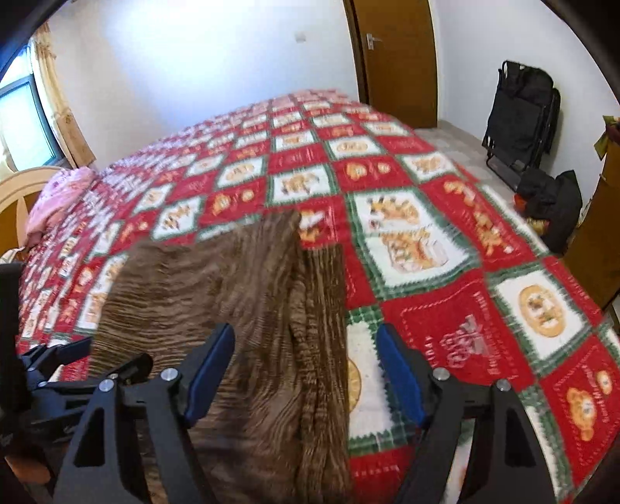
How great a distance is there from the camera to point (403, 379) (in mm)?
81

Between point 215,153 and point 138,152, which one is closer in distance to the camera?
point 215,153

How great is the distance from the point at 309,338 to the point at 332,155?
302 mm

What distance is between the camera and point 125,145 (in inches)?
63.08

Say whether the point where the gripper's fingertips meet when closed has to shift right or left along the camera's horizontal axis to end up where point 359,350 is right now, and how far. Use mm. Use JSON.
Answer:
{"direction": "right", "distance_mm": 34}

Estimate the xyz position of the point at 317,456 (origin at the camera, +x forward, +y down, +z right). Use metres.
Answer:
(0.091, 0.097, 0.007)

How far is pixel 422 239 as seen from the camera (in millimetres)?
193

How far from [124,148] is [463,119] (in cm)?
331.3

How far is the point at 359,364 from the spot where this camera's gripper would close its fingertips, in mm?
42

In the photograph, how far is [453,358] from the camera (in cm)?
11.1

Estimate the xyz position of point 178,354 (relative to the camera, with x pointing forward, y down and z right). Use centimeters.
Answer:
(13.9, 6.1, -8.6)

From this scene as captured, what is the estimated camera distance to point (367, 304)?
0.536 ft

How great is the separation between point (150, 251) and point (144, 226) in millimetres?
170

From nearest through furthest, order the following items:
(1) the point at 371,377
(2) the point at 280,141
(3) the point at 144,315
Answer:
(1) the point at 371,377 → (3) the point at 144,315 → (2) the point at 280,141

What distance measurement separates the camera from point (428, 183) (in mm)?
252

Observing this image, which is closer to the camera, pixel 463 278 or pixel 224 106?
pixel 463 278

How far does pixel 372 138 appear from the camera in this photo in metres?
0.377

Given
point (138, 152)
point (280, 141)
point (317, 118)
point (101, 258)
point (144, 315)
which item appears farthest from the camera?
point (138, 152)

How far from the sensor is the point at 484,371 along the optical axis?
3.79 inches

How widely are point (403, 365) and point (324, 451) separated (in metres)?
0.063

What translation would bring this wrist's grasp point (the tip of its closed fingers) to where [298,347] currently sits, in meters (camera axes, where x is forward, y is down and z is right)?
(0.009, 0.013, -0.004)

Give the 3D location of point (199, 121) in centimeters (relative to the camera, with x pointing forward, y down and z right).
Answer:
(169.2, -127.6, -92.2)

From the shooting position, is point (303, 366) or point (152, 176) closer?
point (303, 366)

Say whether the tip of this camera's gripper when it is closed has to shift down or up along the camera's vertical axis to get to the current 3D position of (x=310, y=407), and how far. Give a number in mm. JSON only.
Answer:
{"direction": "down", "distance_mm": 40}

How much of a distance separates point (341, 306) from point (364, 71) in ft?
7.461

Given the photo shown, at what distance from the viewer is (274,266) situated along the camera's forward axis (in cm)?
16.5

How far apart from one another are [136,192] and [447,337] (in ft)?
2.081
